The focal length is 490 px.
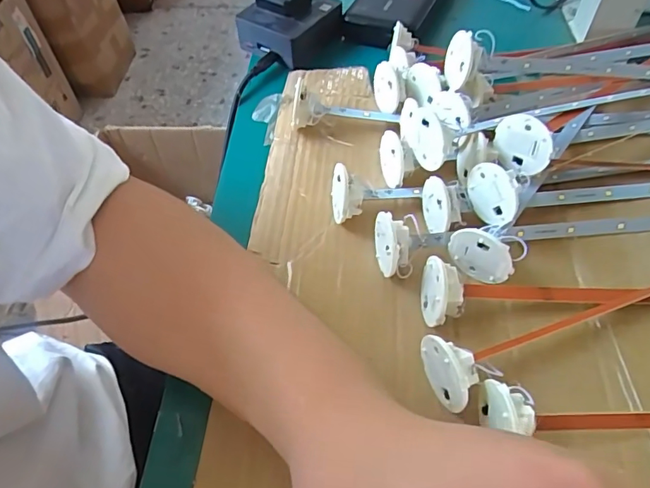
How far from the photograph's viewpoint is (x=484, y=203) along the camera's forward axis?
0.304 metres

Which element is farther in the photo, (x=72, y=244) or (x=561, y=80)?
(x=561, y=80)

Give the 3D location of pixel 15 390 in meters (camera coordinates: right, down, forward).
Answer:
(-0.187, 0.088, 0.294)

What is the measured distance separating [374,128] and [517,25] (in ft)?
0.788

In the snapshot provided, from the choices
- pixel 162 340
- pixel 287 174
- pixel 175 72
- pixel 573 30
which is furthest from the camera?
pixel 175 72

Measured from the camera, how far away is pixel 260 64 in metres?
0.437

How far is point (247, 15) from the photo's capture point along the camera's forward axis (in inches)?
17.67

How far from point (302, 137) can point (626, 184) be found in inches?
9.14

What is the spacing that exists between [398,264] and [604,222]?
0.140 metres

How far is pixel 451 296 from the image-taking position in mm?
264

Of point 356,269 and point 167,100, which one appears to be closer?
point 356,269

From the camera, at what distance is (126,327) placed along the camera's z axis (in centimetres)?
25.8

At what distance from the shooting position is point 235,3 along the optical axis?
226.5 cm

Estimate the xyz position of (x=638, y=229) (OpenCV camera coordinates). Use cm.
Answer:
(20.2, -0.9, 31.9)

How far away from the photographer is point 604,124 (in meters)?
0.372

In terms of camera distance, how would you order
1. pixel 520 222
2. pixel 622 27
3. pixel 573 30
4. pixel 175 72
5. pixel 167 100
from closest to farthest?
1. pixel 520 222
2. pixel 622 27
3. pixel 573 30
4. pixel 167 100
5. pixel 175 72

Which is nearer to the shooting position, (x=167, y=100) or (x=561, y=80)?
(x=561, y=80)

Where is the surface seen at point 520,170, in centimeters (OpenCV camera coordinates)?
(12.7, -4.8, 32.1)

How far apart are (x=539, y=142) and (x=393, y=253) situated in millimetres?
113

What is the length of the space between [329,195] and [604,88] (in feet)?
0.756

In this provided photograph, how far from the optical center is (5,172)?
0.720 feet

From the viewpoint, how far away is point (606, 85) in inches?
14.88

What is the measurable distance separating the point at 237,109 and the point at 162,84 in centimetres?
158.5
